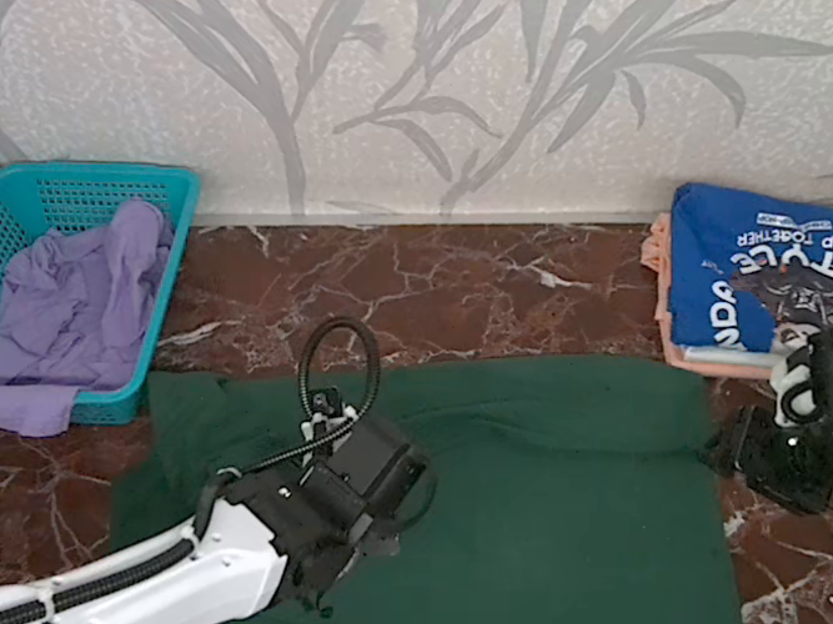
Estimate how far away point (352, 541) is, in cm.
67.4
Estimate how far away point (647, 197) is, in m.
1.268
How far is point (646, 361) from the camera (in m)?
1.092
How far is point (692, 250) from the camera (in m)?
1.090
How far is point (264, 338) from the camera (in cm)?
112.3
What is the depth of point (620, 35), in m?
1.083
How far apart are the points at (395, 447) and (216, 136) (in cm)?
64.7
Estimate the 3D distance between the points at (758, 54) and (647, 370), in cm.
40.3
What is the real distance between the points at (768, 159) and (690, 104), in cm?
15.2
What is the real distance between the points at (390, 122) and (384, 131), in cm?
1.4
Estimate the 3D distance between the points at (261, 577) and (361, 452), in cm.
13.5
